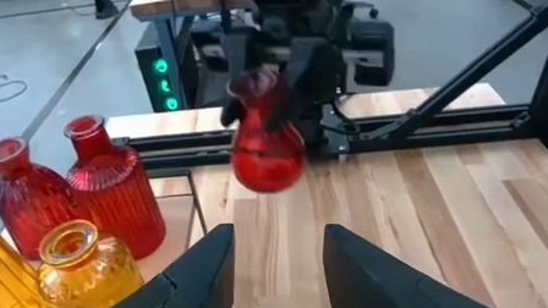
> How far is the spot at (20, 117) from me, looking through this camera? [centimeters]
273.3 centimetres
> Can you tell me whether the spot at (177, 143) or the spot at (491, 242) is closer to the camera?
The spot at (491, 242)
> Which lies at a shorter distance from the camera: the spot at (527, 82) or the spot at (120, 271)?
The spot at (120, 271)
> Find the distance between the spot at (204, 94) and the camera. [centimeters]
211.5 centimetres
> Tell me how far into the scene the spot at (503, 252) sits, measured from the camera. [centimeters]
49.1 centimetres
